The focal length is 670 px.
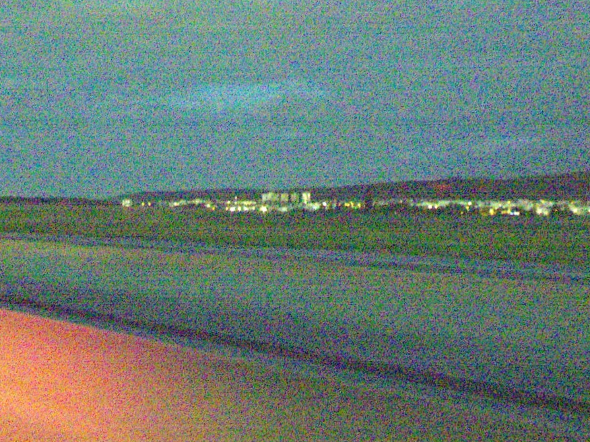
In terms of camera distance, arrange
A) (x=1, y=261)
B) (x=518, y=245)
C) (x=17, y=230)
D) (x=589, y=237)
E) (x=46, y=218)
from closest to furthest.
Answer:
(x=1, y=261) < (x=518, y=245) < (x=589, y=237) < (x=17, y=230) < (x=46, y=218)

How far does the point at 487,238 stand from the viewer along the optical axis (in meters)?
24.7

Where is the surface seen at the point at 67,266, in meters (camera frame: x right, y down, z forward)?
(-2.97, 0.58, 8.57)

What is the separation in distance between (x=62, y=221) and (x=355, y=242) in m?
20.7

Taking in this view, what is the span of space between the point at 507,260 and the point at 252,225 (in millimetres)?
15607

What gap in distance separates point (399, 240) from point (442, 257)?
4.63 m

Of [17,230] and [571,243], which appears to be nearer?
[571,243]

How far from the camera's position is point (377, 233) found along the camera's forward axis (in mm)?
27054

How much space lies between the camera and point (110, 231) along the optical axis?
1331 inches

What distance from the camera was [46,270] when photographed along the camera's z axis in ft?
28.9

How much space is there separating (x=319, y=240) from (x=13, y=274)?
725 inches

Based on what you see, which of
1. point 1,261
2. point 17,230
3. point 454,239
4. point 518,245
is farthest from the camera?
point 17,230

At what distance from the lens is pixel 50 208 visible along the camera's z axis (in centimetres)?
5004

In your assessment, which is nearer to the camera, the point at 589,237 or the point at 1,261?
the point at 1,261

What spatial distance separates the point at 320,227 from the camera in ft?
104

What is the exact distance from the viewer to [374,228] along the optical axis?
31.7 m

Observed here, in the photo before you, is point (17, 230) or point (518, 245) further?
point (17, 230)

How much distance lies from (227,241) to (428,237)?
8.47 m

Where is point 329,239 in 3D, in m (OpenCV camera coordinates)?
(1.40, 0.71, 28.28)

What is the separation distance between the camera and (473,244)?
971 inches

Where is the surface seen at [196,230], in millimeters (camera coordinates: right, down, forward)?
(-4599, 416, 30843)

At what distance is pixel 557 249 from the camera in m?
23.0

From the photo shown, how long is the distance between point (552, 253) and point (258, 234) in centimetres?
1239
